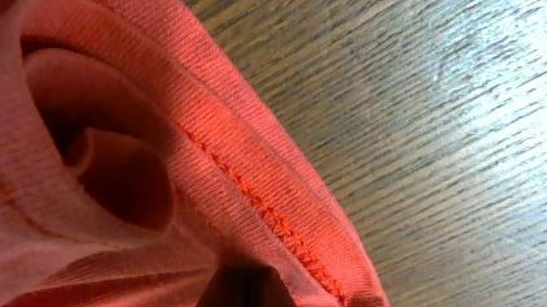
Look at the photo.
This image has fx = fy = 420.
Operator: Which object lies further away from the lens, the point at column 288, row 277 or the point at column 284, row 25?
Options: the point at column 288, row 277 | the point at column 284, row 25
Robot: the point at column 288, row 277
Operator: From where this photo was taken, how far away is the point at column 440, row 106?
Options: 2.7 centimetres | 4.6 centimetres | 8.0 centimetres
Robot: 8.0 centimetres
Operator: What is the distance between the camera and the point at column 469, row 146?
Options: 5.9 centimetres | 12.4 centimetres | 8.6 centimetres
Robot: 8.6 centimetres
Operator: i need the depth for the point at column 155, row 176
Options: 7.4 centimetres | 4.3 centimetres | 21.3 centimetres | 12.5 centimetres
Robot: 7.4 centimetres
Operator: Range to the point at column 215, row 240?
Options: 15.2 centimetres | 27.3 centimetres | 49.1 centimetres | 8.4 centimetres
Robot: 8.4 centimetres
Operator: Checking: how far is the point at column 444, row 85 from my camera right now?
Options: 4.0 centimetres | 7.8 centimetres
Robot: 7.8 centimetres
Operator: dist the point at column 469, row 146 to the point at column 155, row 176?
Options: 2.9 centimetres | 6.1 centimetres
Robot: 6.1 centimetres
